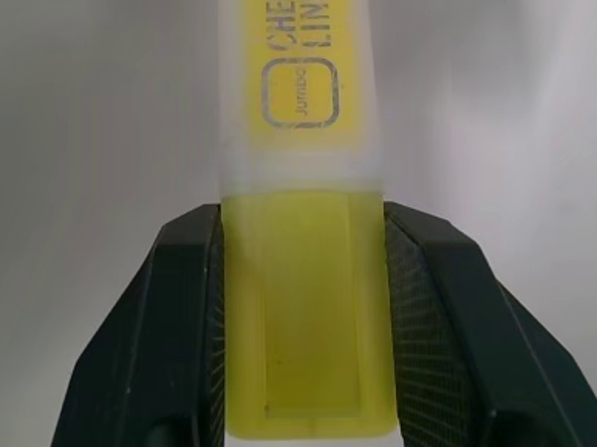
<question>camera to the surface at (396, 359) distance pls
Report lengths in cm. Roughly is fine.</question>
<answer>9</answer>
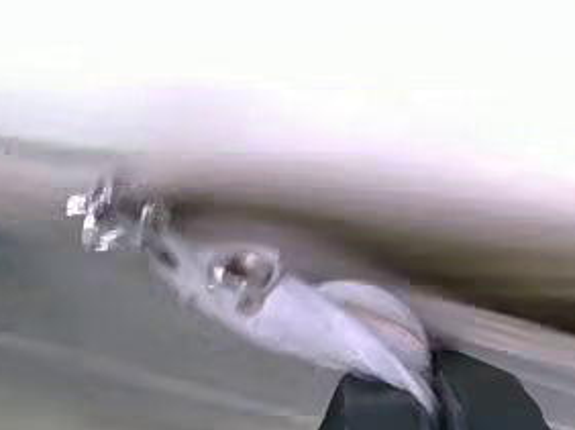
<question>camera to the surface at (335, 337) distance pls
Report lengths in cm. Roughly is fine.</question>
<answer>9</answer>
